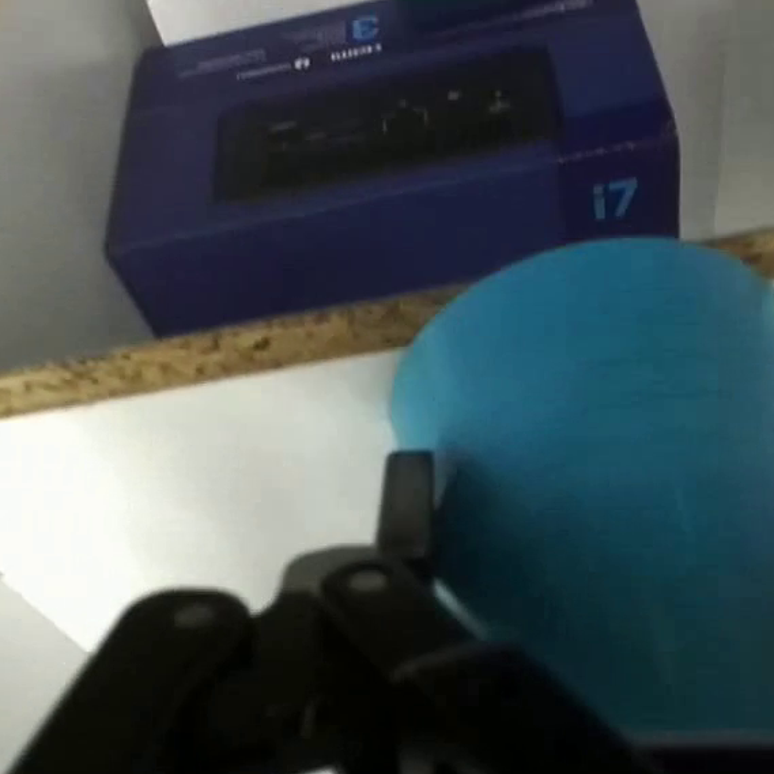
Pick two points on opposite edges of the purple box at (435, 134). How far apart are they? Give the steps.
Actual size ~ 17.9 cm
Edge pixels: (112, 193), (663, 94)
Apparent size = sqrt((663 - 112)**2 + (193 - 94)**2) = 560 px
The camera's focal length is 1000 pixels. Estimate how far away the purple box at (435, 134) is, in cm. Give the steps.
Depth = focal length * actual size / apparent size = 1000 * 17.9 / 560 = 32.0 cm
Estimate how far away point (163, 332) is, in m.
0.33
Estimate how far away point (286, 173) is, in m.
0.32
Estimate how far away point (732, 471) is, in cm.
14.4
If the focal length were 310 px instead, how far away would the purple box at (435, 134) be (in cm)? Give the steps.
Depth = focal length * actual size / apparent size = 310 * 17.9 / 560 = 9.9 cm
